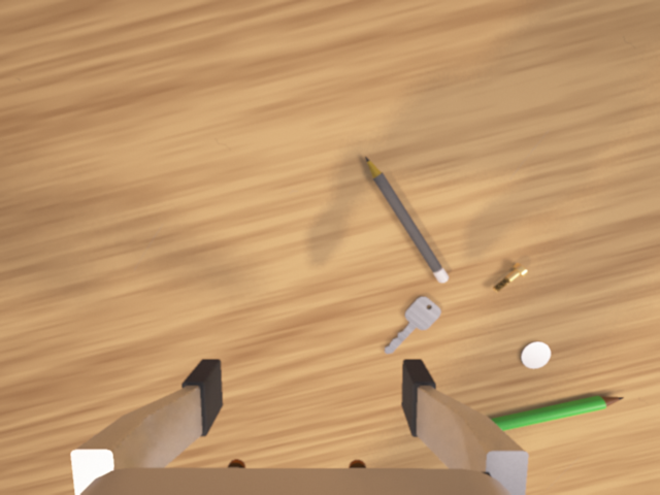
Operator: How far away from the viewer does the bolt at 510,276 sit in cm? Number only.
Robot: 22.9
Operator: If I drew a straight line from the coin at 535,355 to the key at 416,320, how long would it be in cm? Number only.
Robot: 9.5
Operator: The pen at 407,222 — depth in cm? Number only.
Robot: 21.8
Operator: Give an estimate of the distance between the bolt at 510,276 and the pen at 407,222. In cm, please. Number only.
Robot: 8.2
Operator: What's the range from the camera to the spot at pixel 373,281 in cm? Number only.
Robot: 23.3
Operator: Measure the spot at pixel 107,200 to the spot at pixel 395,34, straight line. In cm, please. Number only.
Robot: 20.6
